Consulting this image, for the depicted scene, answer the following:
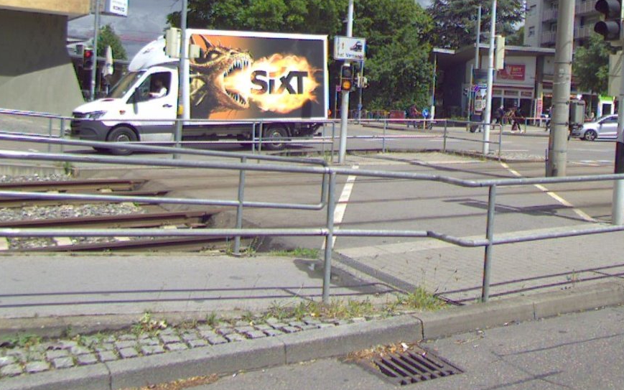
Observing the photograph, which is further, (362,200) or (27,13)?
(27,13)

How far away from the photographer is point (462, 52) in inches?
2393

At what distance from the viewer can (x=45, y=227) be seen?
8.41 m

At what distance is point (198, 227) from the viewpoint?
352 inches

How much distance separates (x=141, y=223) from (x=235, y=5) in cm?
2314

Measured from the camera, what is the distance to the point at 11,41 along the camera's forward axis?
2481cm

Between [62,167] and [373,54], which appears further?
[373,54]

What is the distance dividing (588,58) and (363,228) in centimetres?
4661

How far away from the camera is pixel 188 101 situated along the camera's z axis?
18.4 m

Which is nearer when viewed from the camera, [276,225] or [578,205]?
[276,225]

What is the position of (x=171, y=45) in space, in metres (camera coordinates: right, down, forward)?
(-3.63, -3.72, 18.11)

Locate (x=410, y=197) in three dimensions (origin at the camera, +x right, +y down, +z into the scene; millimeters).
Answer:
(1433, 24, 10313)

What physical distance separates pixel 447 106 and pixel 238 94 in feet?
150

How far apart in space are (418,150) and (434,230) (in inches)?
414

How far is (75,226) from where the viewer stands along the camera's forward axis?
8.59 meters

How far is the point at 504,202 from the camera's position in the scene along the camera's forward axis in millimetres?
10150

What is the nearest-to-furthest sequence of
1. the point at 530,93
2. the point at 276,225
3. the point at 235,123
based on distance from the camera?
the point at 276,225 → the point at 235,123 → the point at 530,93

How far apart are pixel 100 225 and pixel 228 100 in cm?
1065

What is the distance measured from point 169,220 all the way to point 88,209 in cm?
121

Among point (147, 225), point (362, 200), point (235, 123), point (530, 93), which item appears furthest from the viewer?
point (530, 93)

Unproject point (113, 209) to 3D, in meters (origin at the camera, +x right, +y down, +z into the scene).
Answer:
(-2.62, 0.16, 9.47)

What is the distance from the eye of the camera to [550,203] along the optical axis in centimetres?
1012

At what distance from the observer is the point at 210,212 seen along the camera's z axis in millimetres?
9195
